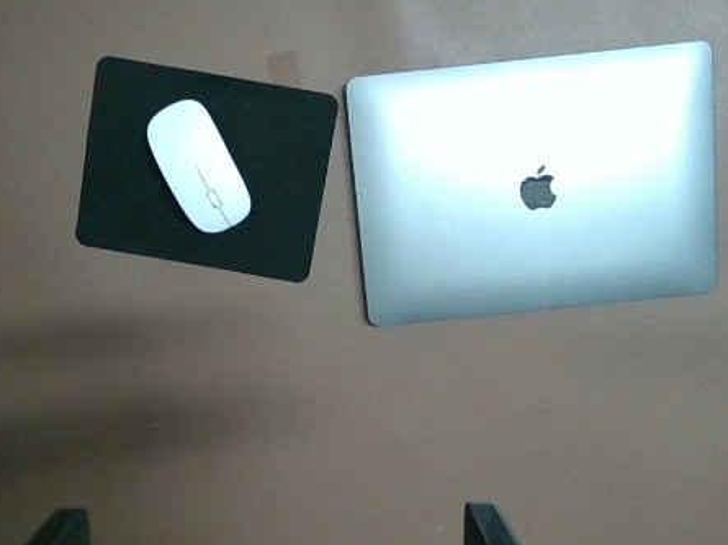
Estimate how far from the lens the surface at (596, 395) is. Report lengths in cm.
About 57.5 centimeters from the camera.

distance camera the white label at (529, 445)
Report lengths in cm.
This image doesn't seem to have a white label in it.

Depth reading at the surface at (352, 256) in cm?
54.8 centimeters from the camera.

